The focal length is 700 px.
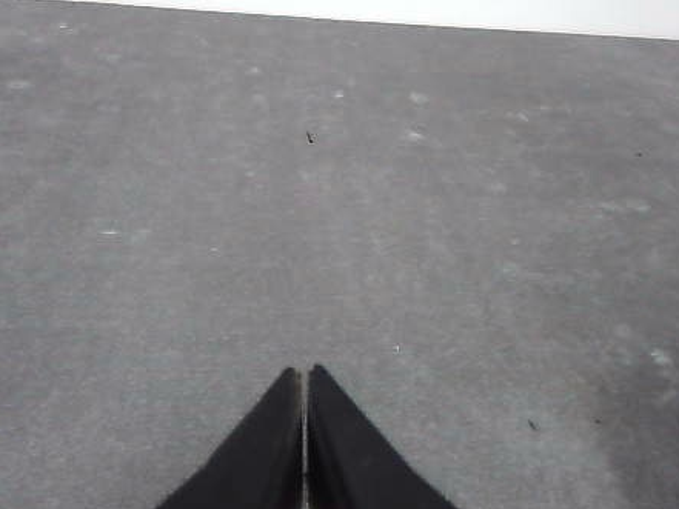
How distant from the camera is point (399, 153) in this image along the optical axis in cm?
47.0

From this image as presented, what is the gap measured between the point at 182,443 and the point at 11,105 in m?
0.32

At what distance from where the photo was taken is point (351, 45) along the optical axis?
25.13 inches

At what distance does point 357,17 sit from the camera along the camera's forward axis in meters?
0.70

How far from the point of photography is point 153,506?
0.23m

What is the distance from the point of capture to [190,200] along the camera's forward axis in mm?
390

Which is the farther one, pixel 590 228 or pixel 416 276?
pixel 590 228

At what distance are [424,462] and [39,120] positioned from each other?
336mm

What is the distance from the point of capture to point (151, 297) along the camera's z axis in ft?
1.05

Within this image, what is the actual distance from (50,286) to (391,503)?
274 millimetres

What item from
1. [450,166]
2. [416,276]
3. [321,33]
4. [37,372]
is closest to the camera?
[37,372]

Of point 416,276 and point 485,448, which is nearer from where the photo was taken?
point 485,448

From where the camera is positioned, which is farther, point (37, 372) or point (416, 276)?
point (416, 276)

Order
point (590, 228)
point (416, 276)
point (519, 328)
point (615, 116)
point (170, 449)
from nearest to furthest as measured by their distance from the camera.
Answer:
point (170, 449), point (519, 328), point (416, 276), point (590, 228), point (615, 116)

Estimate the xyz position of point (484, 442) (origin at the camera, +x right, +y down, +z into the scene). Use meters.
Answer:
(0.055, 0.071, 0.274)

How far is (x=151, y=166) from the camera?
0.42 metres

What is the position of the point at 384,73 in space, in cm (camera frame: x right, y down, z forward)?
(3.8, -15.4, 58.7)

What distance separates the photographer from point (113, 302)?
31.3 cm

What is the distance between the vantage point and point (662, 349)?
333 mm

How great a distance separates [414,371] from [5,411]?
0.530ft

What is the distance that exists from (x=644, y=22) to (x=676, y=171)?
325 mm

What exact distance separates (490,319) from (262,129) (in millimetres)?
218

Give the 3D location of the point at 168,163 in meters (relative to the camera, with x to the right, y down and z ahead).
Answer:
(-0.104, -0.056, 0.421)
